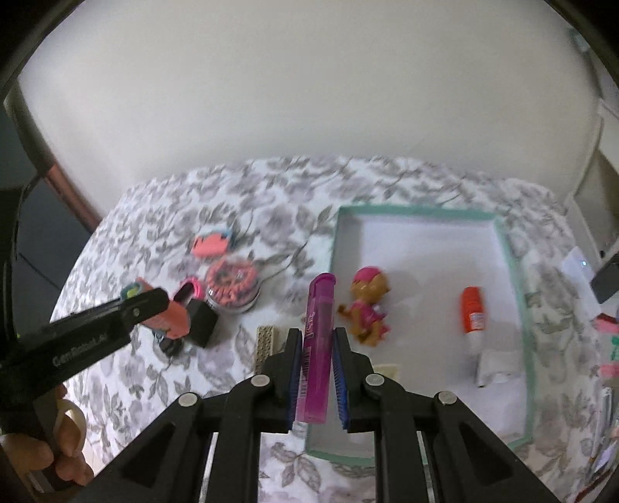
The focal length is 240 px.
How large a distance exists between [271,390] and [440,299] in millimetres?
233

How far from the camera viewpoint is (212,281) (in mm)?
266

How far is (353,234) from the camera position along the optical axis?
31.7 cm

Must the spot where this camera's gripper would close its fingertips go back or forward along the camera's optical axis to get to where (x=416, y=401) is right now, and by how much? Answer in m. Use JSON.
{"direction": "back", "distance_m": 0.058}

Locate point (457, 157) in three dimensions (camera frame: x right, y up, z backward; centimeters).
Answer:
(28.2, 22.6, -36.6)

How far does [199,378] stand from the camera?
0.813ft

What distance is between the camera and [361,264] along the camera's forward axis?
11.40 inches

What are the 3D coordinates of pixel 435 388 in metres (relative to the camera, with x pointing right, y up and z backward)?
(0.122, -0.117, -0.196)

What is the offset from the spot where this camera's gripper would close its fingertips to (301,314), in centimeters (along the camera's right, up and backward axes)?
(-1.5, -1.2, -14.3)

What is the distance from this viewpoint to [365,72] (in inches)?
11.78

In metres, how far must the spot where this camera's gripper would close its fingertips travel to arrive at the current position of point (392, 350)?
0.14

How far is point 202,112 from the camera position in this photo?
425 mm

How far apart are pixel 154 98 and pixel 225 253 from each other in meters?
0.52

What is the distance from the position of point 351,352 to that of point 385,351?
0.15 meters

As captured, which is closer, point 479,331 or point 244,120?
point 479,331

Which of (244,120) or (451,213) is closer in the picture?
(451,213)

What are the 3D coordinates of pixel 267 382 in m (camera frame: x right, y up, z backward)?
(-0.016, -0.040, -0.078)

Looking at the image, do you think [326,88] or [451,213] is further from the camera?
[326,88]

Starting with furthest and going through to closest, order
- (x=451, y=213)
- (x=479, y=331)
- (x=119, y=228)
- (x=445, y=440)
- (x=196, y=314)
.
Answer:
1. (x=119, y=228)
2. (x=451, y=213)
3. (x=196, y=314)
4. (x=479, y=331)
5. (x=445, y=440)

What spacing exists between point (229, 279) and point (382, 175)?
302mm

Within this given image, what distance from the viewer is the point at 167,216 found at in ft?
1.48

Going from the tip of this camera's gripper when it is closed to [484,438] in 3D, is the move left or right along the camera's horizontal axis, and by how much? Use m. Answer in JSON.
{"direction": "right", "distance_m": 0.049}

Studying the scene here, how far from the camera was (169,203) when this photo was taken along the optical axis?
482 mm

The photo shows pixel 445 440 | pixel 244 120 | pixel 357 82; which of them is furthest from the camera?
pixel 244 120

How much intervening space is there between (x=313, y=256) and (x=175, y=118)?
1.753ft

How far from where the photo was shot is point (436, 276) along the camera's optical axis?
0.26 meters

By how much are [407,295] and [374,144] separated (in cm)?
31.7
